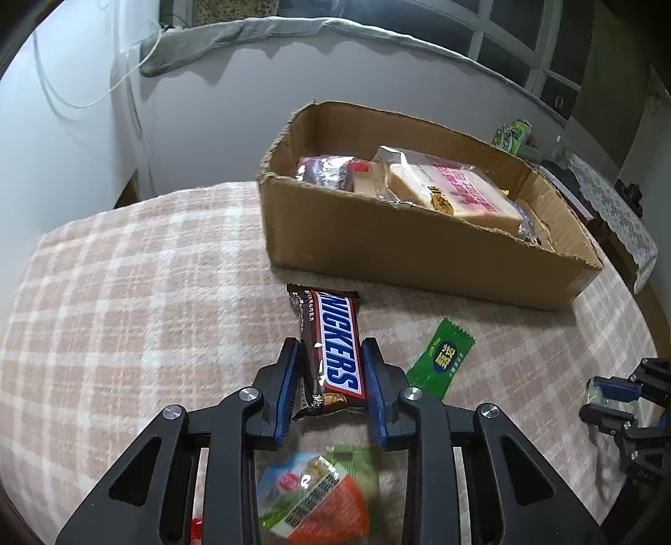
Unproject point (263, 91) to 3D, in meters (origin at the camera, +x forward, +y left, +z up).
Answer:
(0.450, 0.150, 0.418)

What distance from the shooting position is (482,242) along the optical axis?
0.11m

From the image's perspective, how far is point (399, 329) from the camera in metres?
0.14

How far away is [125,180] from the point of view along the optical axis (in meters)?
0.42

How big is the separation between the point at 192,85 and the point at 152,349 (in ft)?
1.86

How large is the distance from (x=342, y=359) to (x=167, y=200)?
7.79 inches

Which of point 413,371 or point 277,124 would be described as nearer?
point 413,371

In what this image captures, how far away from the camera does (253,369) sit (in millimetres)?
119

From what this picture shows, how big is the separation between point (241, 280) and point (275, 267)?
0.02 meters

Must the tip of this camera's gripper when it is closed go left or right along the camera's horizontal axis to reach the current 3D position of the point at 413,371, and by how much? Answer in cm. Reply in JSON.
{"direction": "right", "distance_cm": 4.4}

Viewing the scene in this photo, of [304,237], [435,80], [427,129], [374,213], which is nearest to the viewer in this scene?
[374,213]

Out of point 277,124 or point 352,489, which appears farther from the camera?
point 277,124

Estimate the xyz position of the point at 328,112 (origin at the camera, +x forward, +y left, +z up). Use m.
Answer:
(0.216, 0.003, 0.164)

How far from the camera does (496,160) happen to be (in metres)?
0.22

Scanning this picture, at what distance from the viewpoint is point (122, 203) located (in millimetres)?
480

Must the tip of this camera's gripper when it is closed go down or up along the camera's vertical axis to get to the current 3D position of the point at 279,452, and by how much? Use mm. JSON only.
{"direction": "down", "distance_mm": 44}

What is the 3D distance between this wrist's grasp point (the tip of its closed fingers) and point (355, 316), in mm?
21

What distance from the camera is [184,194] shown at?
0.632 feet

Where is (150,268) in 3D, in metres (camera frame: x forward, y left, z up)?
(0.146, 0.124, 0.007)

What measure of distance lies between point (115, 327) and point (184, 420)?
104 millimetres

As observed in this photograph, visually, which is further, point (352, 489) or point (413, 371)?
point (413, 371)

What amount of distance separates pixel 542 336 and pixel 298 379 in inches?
7.29

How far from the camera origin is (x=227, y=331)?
129mm

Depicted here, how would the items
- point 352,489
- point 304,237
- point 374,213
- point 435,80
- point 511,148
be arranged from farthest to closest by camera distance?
point 511,148 > point 435,80 > point 304,237 > point 374,213 > point 352,489

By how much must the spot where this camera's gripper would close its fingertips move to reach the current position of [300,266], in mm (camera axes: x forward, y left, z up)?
(24, 18, 43)

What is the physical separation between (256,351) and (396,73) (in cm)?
67.9

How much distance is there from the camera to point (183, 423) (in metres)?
0.06
